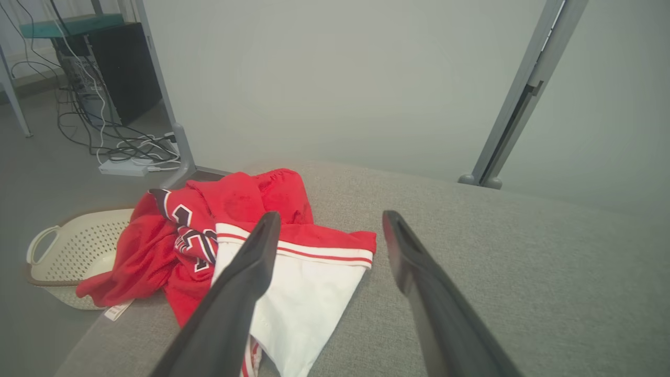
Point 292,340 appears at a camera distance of 21.3 cm.
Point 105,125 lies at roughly 132.9 cm from the camera.
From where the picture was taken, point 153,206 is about 28.2 cm away.
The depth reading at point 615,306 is 26.2 cm.
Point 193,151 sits 96.0 cm from the camera.
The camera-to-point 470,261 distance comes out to 30.4 cm.
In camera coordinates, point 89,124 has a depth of 135.9 cm.
